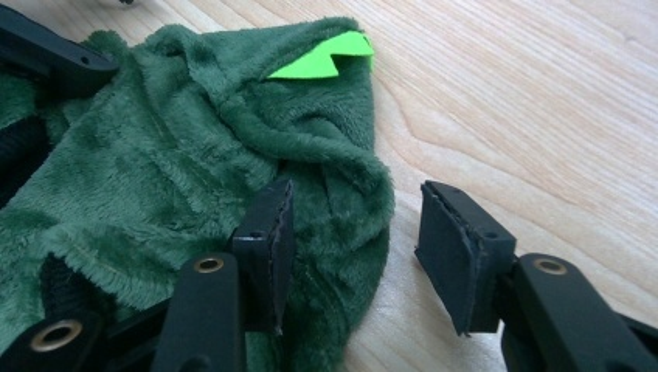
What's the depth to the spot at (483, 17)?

15.3 cm.

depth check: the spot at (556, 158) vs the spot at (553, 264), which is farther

The spot at (556, 158).

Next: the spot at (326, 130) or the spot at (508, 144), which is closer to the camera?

The spot at (326, 130).

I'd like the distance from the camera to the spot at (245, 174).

10.3 cm.

